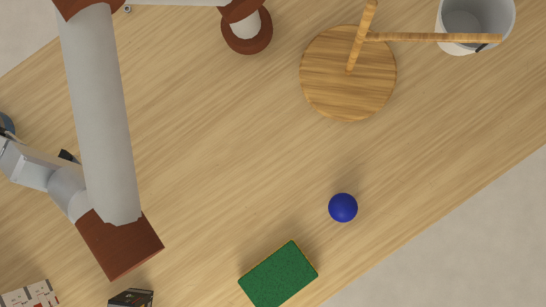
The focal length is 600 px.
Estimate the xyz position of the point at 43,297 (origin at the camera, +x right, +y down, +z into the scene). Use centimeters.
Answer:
(-30.4, 19.0, 79.4)

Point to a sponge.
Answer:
(277, 277)

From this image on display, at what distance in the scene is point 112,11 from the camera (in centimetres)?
47.0

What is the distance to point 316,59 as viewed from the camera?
0.814 metres

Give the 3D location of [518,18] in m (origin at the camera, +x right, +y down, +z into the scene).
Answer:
(0.336, -0.184, 0.815)

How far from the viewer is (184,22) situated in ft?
2.760

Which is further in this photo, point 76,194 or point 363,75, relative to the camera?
point 363,75

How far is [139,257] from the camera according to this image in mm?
483

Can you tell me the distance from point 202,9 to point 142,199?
28.0 cm

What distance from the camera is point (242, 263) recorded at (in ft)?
2.679

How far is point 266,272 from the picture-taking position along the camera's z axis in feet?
2.586

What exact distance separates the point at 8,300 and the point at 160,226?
20.9 cm

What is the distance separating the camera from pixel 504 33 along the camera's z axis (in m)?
0.627

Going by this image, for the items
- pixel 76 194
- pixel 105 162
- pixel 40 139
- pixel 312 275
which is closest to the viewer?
pixel 105 162

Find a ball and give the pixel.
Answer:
(343, 207)

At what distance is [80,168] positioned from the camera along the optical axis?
609mm

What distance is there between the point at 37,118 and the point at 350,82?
442 millimetres

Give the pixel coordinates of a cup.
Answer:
[474,17]

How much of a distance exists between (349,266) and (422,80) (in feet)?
0.894

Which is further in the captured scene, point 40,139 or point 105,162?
point 40,139
